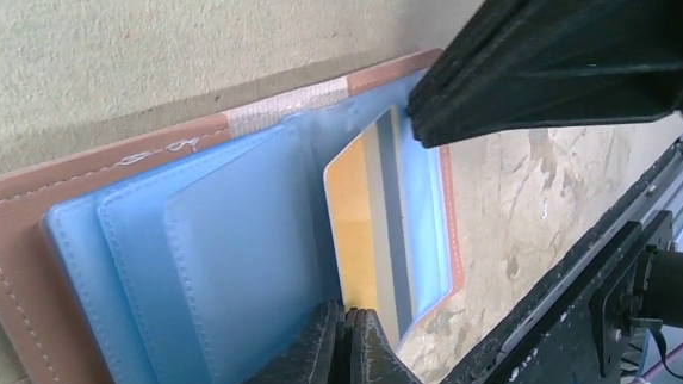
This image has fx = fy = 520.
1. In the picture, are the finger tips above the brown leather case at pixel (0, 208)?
no
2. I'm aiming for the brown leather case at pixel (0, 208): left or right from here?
left
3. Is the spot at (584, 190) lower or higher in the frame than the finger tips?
higher
